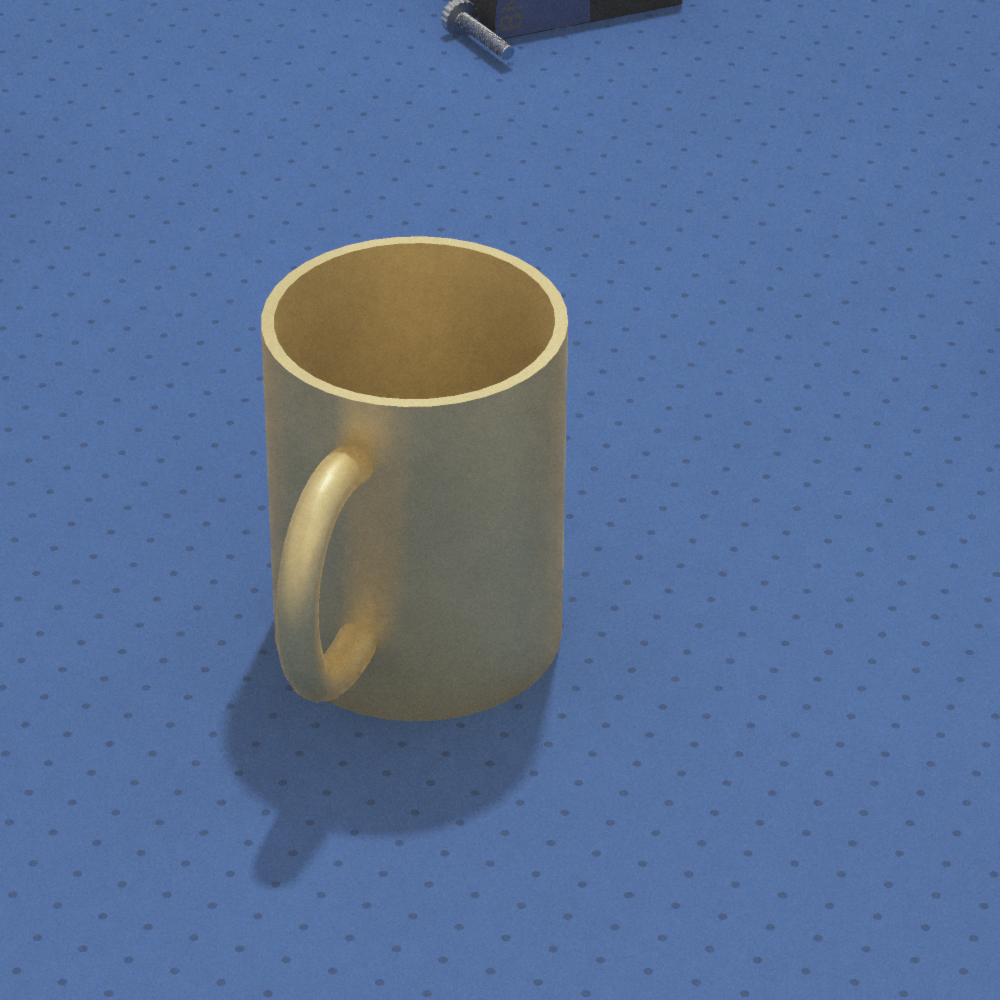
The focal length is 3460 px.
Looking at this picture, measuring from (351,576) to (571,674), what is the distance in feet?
0.227

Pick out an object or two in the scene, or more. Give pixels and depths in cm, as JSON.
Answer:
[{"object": "mug", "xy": [416, 475], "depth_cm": 79.7}]

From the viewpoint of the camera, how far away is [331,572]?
821mm

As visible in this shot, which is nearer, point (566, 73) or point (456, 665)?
point (456, 665)

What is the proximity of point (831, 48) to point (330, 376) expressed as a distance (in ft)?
1.037

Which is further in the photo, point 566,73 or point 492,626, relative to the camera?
point 566,73

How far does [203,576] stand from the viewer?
0.887m

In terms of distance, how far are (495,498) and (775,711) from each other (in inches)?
3.68

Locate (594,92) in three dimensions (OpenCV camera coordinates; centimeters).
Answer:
(3.0, -12.8, 108.6)

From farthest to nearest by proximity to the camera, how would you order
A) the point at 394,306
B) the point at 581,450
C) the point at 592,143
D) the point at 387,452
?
1. the point at 592,143
2. the point at 581,450
3. the point at 394,306
4. the point at 387,452

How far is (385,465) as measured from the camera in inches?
31.35

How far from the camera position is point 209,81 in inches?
42.94

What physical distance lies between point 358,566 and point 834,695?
0.125m

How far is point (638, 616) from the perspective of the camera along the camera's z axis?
2.870 feet

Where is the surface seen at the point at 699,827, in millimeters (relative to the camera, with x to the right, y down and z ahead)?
(47, 77, 811)

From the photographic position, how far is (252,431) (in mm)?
938

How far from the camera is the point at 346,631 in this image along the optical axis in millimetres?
826

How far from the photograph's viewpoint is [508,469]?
0.806 meters
